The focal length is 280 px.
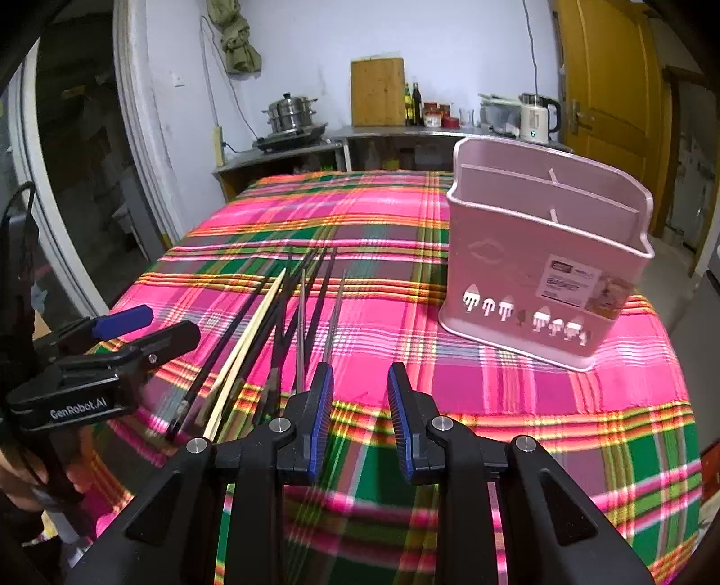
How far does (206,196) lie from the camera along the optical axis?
1.247 m

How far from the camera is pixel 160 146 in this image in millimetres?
888

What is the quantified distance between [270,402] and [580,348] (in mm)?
233

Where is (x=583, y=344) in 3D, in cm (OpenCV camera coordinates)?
(16.7, 3.1, 15.3)

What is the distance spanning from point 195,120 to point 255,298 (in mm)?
1364

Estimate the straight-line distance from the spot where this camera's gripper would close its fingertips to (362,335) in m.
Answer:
0.094

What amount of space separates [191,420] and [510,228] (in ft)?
0.855

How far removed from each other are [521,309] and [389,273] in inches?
5.59

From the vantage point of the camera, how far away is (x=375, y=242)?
32.9 cm

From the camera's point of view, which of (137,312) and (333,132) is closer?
(137,312)

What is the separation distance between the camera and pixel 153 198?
3.458ft

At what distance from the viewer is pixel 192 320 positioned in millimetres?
268

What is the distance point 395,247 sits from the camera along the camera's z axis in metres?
0.318

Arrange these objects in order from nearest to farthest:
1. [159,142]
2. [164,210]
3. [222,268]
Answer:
[222,268] → [159,142] → [164,210]

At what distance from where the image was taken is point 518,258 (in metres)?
0.148

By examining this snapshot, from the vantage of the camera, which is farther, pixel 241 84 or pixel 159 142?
pixel 241 84

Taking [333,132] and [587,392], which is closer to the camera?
[587,392]

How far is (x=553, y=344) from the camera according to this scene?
0.553 ft

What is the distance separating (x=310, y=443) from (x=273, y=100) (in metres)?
1.891

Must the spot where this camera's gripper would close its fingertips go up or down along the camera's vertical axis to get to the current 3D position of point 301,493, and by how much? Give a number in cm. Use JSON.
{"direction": "down", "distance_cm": 7.7}

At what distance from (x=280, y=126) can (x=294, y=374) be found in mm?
1445

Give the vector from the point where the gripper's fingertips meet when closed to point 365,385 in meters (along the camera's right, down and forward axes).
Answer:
(0.005, 0.021, 0.058)

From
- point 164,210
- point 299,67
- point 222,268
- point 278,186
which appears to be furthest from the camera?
point 299,67

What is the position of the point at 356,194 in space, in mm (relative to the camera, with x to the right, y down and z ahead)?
(-1, -191, 468)

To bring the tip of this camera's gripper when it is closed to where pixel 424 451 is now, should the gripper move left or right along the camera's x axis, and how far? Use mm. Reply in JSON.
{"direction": "right", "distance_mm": 18}

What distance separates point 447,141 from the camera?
1289 mm

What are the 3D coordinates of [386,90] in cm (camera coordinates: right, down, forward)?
(16.3, -116.8, 119.8)
